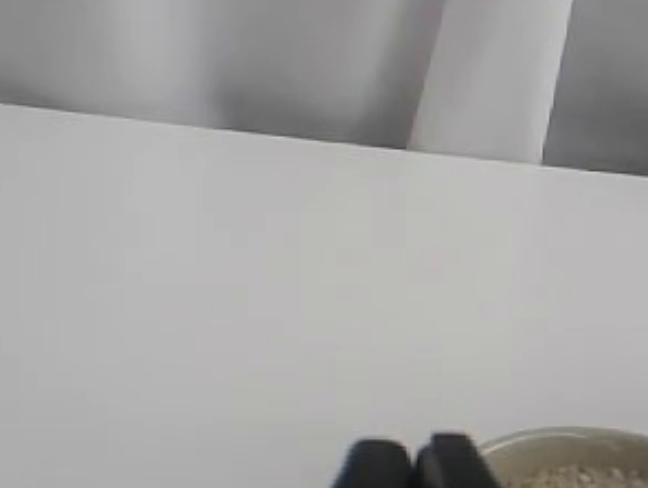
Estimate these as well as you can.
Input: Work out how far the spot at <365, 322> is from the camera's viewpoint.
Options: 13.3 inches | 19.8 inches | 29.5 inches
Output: 19.8 inches
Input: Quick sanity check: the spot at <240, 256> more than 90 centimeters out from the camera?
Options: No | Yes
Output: No
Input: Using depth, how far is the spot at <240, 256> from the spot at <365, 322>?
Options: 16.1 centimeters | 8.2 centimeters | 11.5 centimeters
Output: 8.2 centimeters
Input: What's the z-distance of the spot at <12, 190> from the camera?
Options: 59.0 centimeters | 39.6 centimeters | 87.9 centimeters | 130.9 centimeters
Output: 59.0 centimeters
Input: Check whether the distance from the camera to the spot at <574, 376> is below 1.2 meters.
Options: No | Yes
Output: Yes
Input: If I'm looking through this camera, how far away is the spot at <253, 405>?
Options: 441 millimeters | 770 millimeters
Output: 441 millimeters
